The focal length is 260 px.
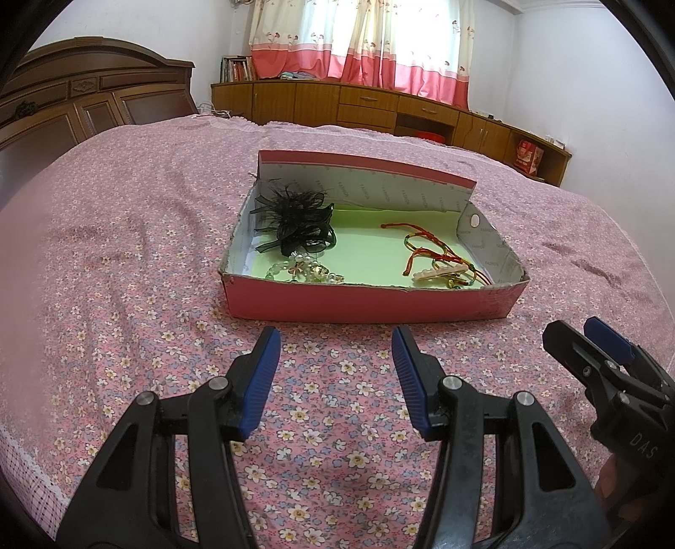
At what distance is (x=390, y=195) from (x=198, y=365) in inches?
10.77

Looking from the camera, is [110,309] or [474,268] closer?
[110,309]

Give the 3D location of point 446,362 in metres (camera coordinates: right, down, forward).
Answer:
(0.088, 0.073, 0.178)

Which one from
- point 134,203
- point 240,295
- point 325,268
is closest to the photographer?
point 240,295

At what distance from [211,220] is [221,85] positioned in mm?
2317

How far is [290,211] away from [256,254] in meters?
0.055

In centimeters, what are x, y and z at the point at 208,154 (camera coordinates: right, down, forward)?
(-28.0, -25.8, 49.6)

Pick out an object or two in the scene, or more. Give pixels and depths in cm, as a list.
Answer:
- shallow pink box (367, 302): 18.3 cm
- pale hair clip (439, 273): 25.0 cm
- black feathered hair clip (295, 222): 25.1 cm
- bed (127, 254): 22.6 cm

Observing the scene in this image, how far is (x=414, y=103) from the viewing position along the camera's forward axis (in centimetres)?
191.7

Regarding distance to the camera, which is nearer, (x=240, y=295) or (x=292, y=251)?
(x=240, y=295)

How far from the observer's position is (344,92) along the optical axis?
73.50 inches

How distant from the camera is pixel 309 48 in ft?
5.885

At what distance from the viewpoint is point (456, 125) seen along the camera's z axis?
2.026 m

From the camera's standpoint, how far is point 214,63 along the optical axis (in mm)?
1613

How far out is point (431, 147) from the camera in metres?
1.051

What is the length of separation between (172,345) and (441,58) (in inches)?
120.58

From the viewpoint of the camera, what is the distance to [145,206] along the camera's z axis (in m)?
0.311

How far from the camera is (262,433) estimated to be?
0.127 meters
